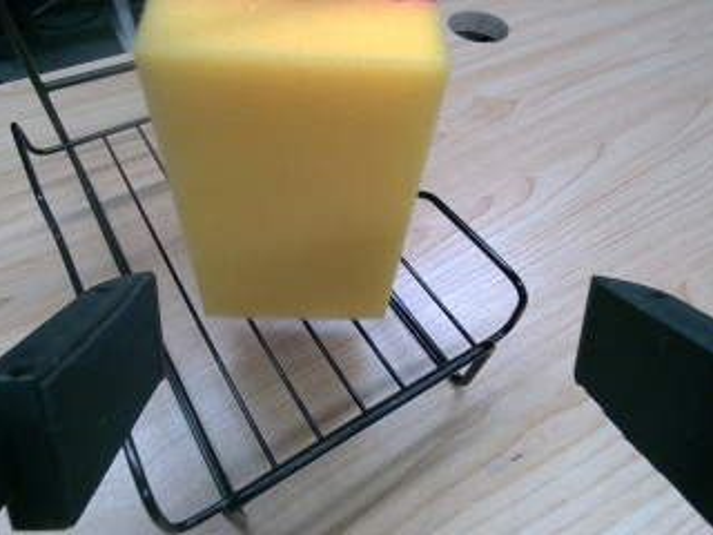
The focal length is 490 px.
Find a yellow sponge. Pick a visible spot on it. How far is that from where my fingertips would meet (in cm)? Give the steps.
Where the fingertips would meet: pixel (362, 300), depth ≈ 11.4 cm
Yellow sponge: pixel (295, 154), depth ≈ 12.1 cm
Forward = object depth - fingertip depth = 12.1 - 11.4 = 0.7 cm
Right of the fingertips ≈ -1.6 cm
Down from the fingertips ≈ -3.6 cm
Distance = sqrt(forward^2 + right^2 + down^2) = sqrt(0.7^2 + (-1.6)^2 + (-3.6)^2) = 4.0 cm
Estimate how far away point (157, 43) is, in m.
0.102
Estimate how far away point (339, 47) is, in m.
0.103
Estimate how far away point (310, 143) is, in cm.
11.9
